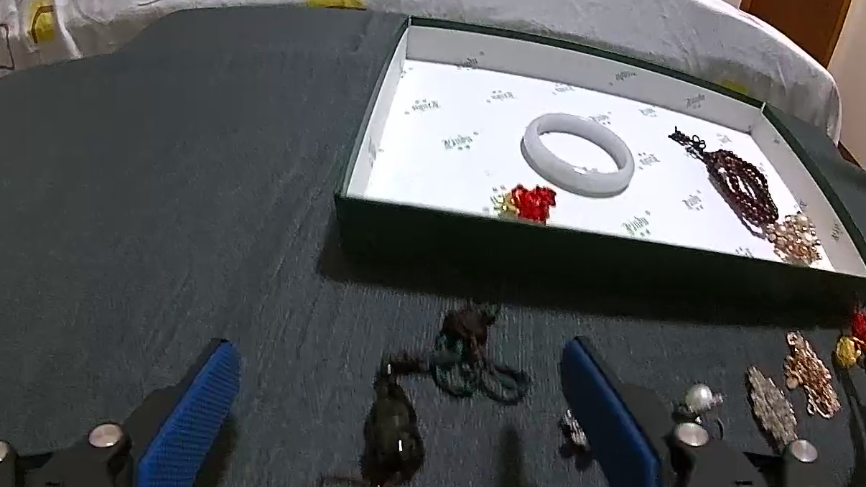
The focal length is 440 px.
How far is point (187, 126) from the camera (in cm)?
24.6
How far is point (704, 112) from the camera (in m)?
0.305
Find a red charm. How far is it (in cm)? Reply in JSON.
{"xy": [531, 205], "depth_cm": 19.6}
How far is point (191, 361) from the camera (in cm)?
14.1
